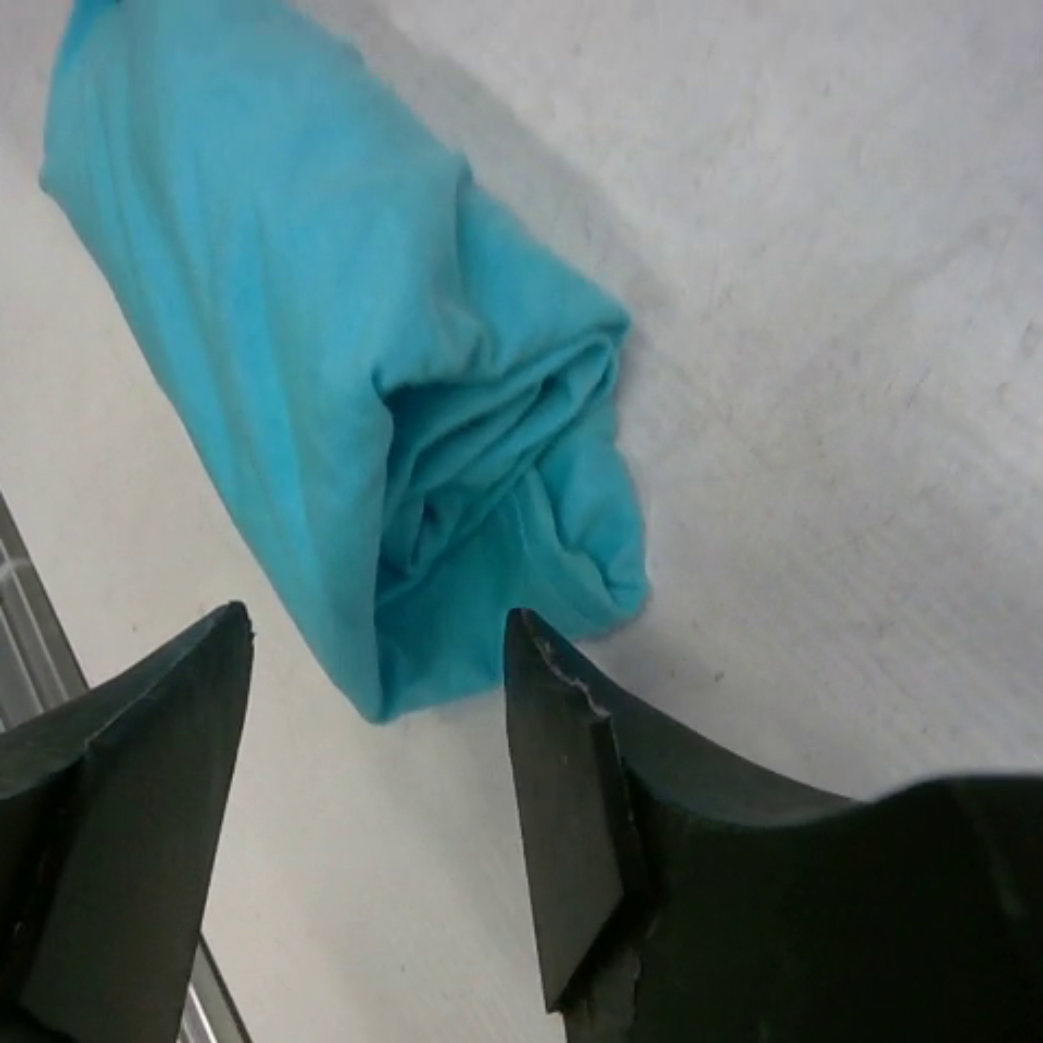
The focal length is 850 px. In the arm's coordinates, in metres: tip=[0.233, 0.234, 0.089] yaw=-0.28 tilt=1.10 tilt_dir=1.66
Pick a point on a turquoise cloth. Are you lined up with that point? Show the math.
Turquoise cloth: at (390, 374)
Where the gripper would land if it went straight down: (562, 626)
Offset right in the image ≈ -0.001 m
Offset up in the image ≈ 0.047 m
Image right, in the arm's axes = (cos(yaw), sin(yaw)) = (cos(-0.28), sin(-0.28)) = (0.961, -0.276)
Image up, in the arm's axes = (-sin(yaw), cos(yaw)) = (0.276, 0.961)
Move = offset right × image right + offset up × image up = -0.001 × (0.961, -0.276) + 0.047 × (0.276, 0.961) = (0.012, 0.045) m
New position = tip + move = (0.233, 0.234) + (0.012, 0.045) = (0.245, 0.279) m
Distance to move = √(0.012² + 0.045²) = 0.047 m
Lined up (within 0.02 m)? 0.047 ≥ 0.02, so no
